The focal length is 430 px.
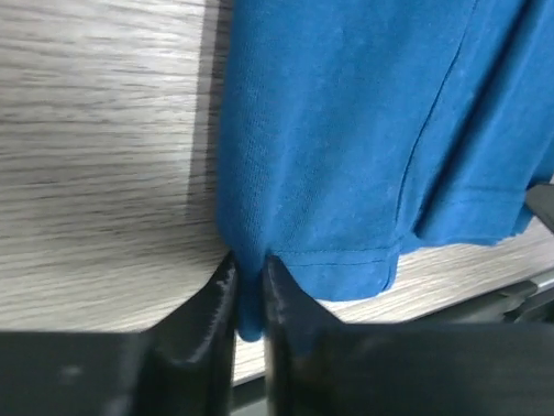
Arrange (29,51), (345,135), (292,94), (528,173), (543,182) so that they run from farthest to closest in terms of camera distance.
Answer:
(543,182), (528,173), (345,135), (292,94), (29,51)

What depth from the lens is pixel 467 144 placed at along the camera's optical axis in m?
0.19

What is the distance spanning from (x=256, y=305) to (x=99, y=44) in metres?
0.09

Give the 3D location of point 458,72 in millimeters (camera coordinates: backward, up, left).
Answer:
(-162, 50, -67)

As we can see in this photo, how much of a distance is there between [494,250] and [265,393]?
6.84 inches

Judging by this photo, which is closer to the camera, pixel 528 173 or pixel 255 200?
pixel 255 200

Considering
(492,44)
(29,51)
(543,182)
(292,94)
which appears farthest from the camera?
(543,182)

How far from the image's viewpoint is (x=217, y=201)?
132mm

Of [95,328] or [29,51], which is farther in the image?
[95,328]

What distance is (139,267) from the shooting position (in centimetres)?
13.0

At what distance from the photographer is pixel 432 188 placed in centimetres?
19.2

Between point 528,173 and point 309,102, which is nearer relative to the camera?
point 309,102

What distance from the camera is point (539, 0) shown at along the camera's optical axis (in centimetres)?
16.7

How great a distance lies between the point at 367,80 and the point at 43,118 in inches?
3.76

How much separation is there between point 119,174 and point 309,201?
0.210 ft

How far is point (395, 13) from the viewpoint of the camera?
13.3 centimetres

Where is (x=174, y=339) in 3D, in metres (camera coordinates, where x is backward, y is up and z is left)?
(-0.077, -0.024, 0.019)

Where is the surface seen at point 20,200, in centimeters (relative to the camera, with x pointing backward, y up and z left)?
(-10.1, 0.2, 6.2)

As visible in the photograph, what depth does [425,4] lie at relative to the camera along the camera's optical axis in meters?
0.14

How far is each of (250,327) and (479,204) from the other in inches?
5.40

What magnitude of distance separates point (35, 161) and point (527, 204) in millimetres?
246

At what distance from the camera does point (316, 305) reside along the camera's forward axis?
0.327 feet

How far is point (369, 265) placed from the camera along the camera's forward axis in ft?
0.59
